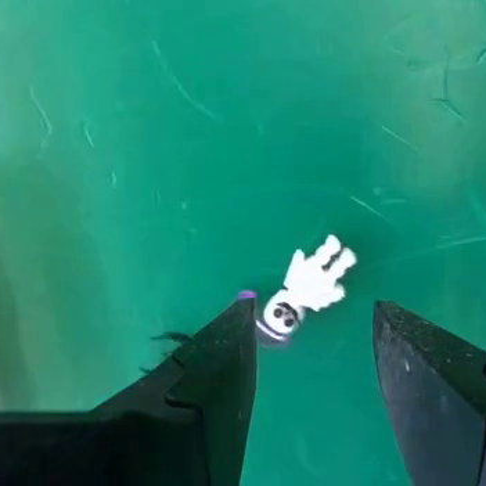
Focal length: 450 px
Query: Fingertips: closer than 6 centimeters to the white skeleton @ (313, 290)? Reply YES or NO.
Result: YES
